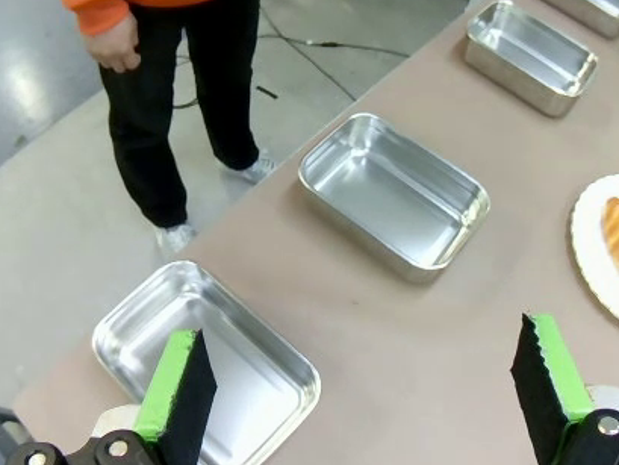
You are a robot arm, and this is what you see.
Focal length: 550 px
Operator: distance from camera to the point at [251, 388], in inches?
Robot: approx. 19.6 inches
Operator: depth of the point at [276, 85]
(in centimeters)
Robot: approx. 191.0 centimeters
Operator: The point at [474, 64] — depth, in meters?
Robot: approx. 0.711 meters
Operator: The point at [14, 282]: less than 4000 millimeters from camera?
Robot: yes
